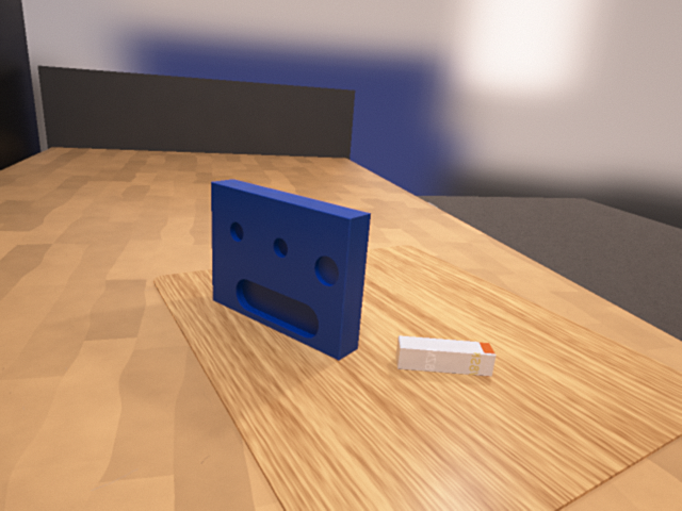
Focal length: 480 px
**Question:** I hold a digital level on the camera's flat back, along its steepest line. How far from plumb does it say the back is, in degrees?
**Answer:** 19 degrees

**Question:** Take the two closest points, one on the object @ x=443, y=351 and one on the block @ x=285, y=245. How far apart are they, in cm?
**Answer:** 3.3 cm

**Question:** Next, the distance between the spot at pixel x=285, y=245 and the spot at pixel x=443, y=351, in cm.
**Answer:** 15.8 cm

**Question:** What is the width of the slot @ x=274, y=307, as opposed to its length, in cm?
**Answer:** 3.1 cm

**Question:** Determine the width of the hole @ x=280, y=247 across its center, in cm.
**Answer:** 1.7 cm

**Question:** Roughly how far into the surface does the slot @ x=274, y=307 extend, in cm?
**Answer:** 0.8 cm

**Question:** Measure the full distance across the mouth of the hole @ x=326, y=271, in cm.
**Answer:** 2.5 cm

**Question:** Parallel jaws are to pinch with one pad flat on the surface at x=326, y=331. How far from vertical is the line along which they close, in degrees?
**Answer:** 90 degrees

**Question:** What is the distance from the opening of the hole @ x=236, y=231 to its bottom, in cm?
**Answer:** 0.6 cm

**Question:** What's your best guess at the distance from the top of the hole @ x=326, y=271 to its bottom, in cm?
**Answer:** 0.5 cm

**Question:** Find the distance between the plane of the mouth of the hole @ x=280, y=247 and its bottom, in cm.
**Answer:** 0.6 cm

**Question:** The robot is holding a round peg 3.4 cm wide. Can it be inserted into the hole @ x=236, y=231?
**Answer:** no

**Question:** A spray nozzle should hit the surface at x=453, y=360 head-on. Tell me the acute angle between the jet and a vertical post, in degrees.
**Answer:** 90 degrees

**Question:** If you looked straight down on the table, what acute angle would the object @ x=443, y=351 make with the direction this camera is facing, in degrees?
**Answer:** 90 degrees

